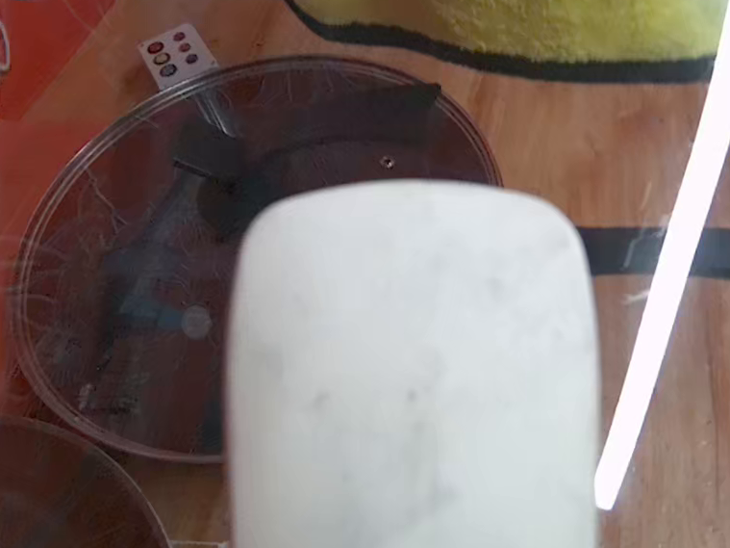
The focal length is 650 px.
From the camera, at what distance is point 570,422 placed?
0.193 ft

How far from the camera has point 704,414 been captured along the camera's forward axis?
370 millimetres

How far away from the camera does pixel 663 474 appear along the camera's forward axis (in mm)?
357

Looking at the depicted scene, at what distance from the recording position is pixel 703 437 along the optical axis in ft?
1.193

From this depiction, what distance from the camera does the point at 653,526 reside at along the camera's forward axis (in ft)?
1.133

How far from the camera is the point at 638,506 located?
35.1cm
